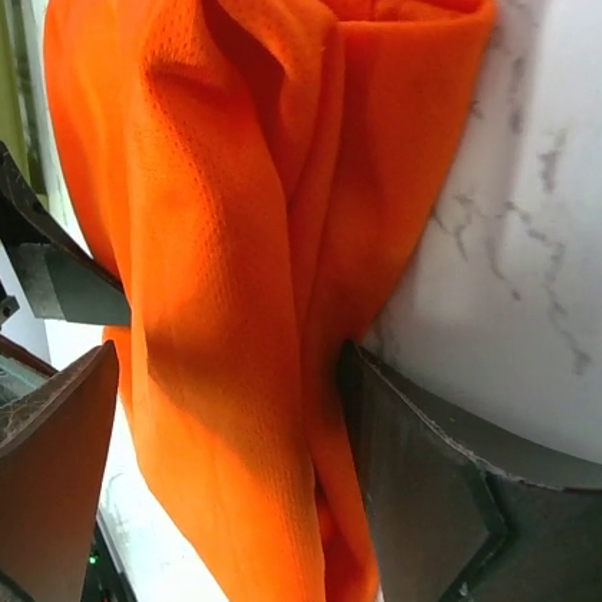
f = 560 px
(1) My fingers vs the orange cloth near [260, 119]: how far apart, left to right?
Solution: right by 6 millimetres
(2) Along the approach axis only, how far from the fingertips to the orange cloth?
Solution: 11 millimetres
